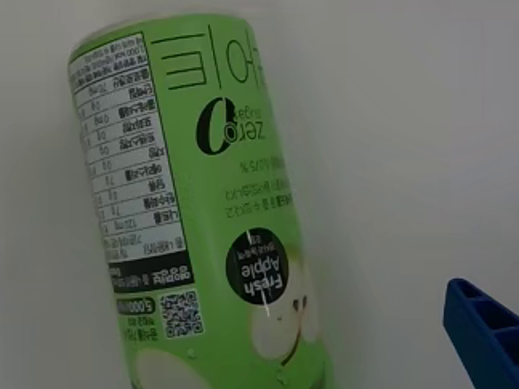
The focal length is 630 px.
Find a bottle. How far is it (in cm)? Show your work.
Pixel: (213, 282)
Opposite edges: (124, 353), (316, 310)
Apparent size = √((316 − 124)² + (353 − 310)²) = 197 px
Physical size ≈ 5.9 cm
Distance from the camera = focal length × physical size ÷ apparent size = 630 × 5.9 ÷ 197 = 18.9 cm
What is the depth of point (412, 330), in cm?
21.8
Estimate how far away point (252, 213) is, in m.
0.181
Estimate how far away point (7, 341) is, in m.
0.245
